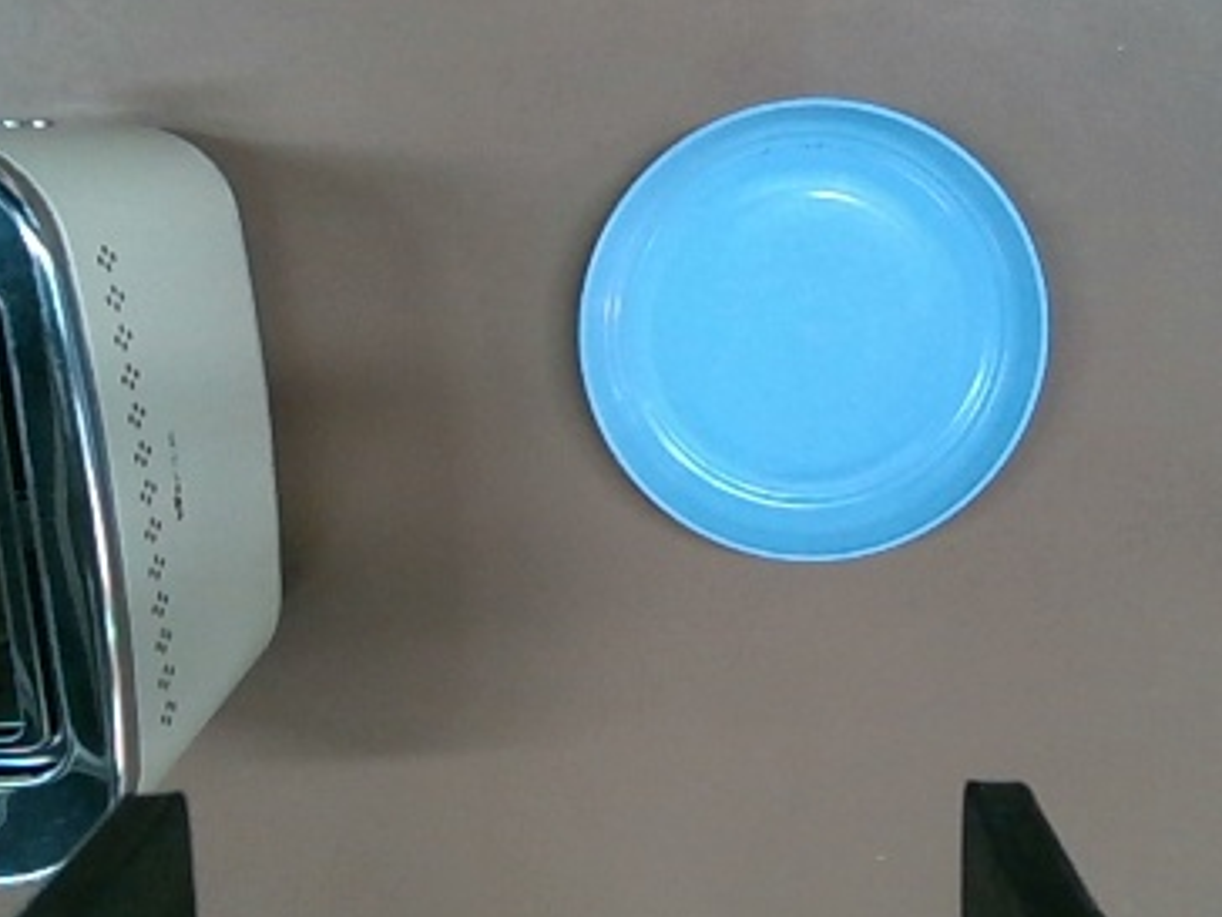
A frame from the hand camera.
width (the blue plate at (810, 287)): 19.9cm.
depth reading for the blue plate at (810, 287): 56.6cm.
range to the toaster at (11, 303): 39.4cm.
